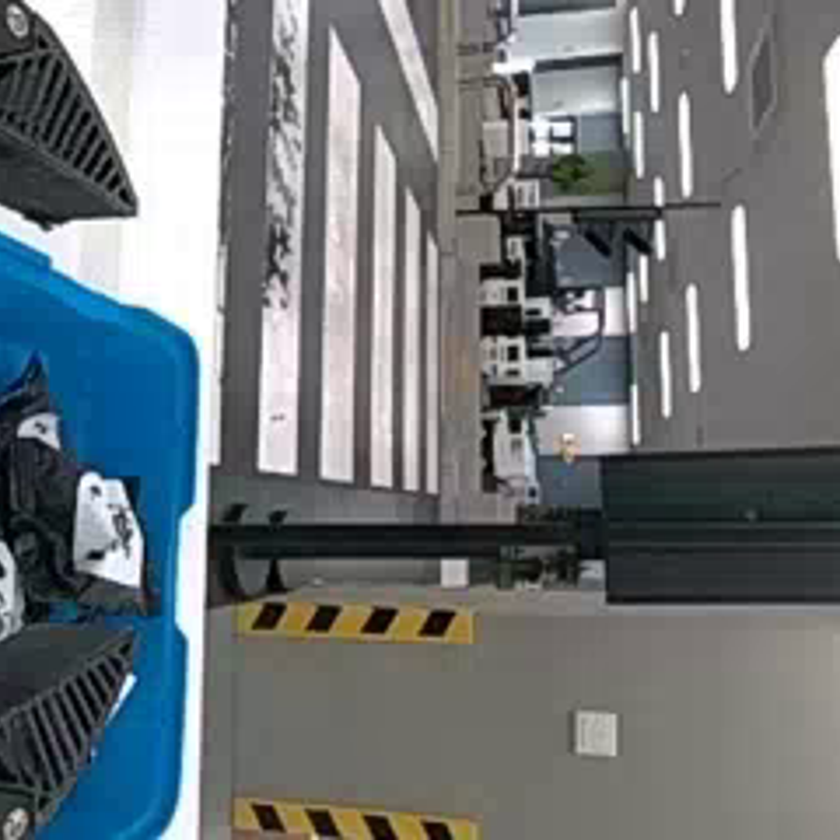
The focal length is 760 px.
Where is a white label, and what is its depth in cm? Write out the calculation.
Position in the image: (106, 530)
Endpoints: (108, 481), (108, 579)
Size in pixels = 579 − 481 = 98 px
Actual size ≈ 5.3 cm
Depth = focal length × actual size / size in pixels = 760 × 5.3 / 98 = 41.1 cm
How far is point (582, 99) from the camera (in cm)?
783.9
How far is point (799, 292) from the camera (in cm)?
508.1
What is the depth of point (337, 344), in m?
3.754
